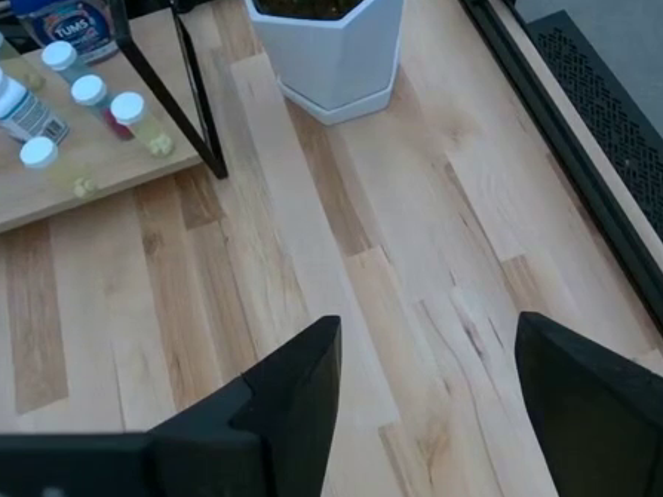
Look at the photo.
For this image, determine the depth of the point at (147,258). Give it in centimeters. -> 47.7 cm
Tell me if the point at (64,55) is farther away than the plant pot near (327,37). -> yes
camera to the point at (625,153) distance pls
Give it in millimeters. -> 737 mm
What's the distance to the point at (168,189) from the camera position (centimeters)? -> 50.3 cm
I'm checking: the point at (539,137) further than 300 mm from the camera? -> yes
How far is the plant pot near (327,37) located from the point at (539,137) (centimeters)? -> 22.8 cm
